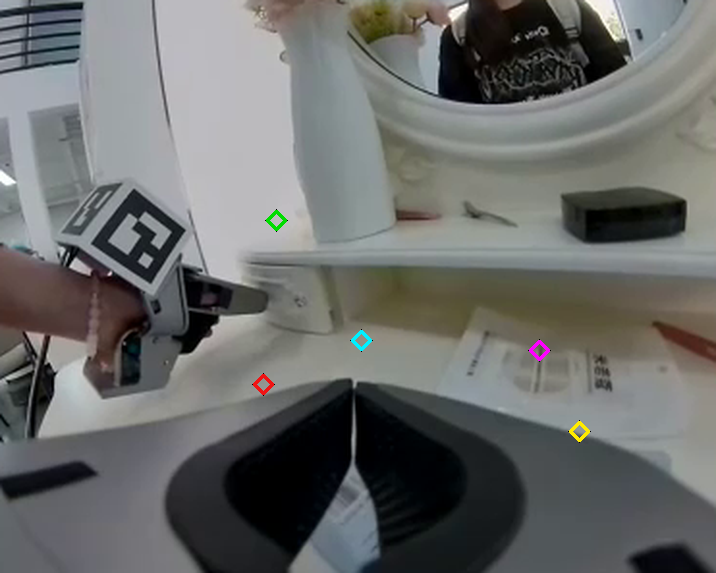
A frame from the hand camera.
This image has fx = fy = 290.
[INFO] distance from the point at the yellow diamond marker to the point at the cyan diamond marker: 7.5 inches
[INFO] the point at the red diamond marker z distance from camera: 9.5 inches
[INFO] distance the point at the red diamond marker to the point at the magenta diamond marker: 8.7 inches
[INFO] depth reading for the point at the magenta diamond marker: 7.7 inches
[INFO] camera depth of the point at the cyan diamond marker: 10.9 inches
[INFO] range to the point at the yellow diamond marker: 5.1 inches
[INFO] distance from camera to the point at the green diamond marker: 20.7 inches
